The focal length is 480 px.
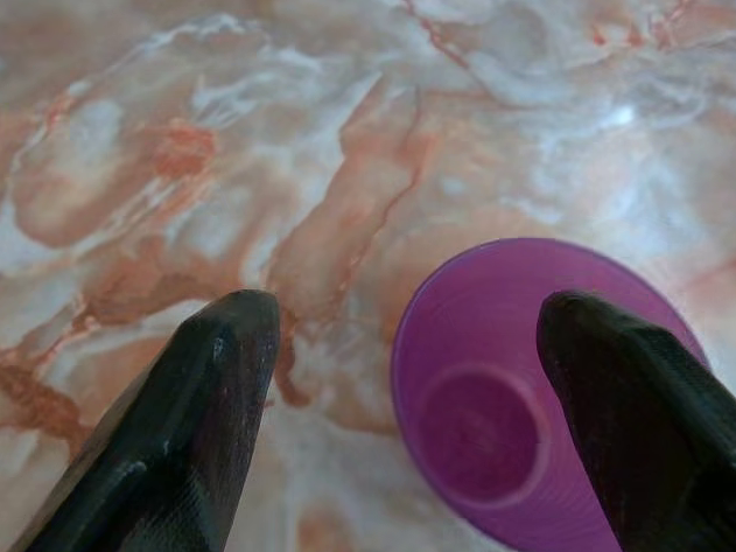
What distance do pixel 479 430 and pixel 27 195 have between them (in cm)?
24.8

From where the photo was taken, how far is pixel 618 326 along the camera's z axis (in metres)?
0.08

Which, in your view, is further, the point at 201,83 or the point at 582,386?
the point at 201,83

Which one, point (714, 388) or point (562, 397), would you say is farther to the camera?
point (562, 397)

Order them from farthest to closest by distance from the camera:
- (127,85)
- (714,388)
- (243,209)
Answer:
(127,85) → (243,209) → (714,388)

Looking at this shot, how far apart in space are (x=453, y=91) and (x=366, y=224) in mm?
106

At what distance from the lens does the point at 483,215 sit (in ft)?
0.77

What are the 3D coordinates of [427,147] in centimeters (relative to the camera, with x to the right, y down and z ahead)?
(3.2, -6.9, 25.7)

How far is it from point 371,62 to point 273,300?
0.24 m

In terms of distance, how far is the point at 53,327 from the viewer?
209 mm

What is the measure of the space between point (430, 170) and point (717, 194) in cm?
14.7

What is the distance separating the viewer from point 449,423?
187 mm

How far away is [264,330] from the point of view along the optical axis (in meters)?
0.09

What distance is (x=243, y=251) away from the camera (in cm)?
22.7

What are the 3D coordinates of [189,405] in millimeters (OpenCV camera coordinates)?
(-23, 16, 61)

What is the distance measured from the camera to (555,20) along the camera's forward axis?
0.31 m

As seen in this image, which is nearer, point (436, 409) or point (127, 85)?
point (436, 409)

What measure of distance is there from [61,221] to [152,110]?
82 mm

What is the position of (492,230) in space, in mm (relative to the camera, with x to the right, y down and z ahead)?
(60, -22, 230)

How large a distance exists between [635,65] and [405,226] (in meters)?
0.19

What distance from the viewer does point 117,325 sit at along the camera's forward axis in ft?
0.69

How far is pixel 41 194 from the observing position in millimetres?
245

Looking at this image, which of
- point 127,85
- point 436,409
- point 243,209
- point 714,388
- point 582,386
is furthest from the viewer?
point 127,85
